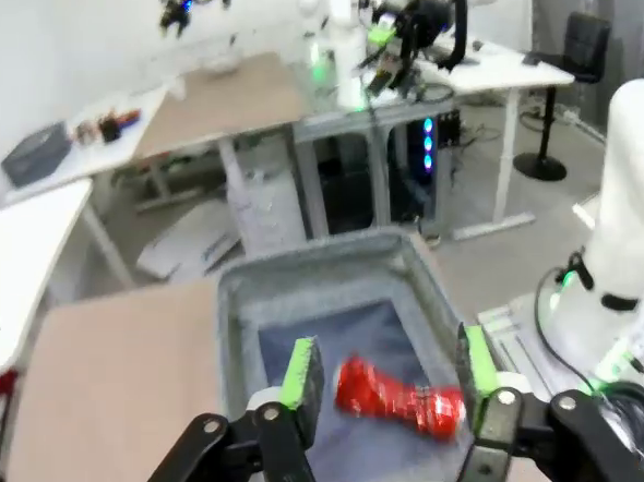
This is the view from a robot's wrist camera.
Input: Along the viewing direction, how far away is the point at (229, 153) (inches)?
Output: approx. 52.8 in
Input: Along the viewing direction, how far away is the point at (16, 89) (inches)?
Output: approx. 66.0 in
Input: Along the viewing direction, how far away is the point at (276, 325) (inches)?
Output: approx. 17.6 in
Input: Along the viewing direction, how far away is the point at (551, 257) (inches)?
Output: approx. 62.8 in
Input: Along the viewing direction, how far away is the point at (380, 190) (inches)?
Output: approx. 60.1 in
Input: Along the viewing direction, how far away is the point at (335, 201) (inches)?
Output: approx. 71.3 in
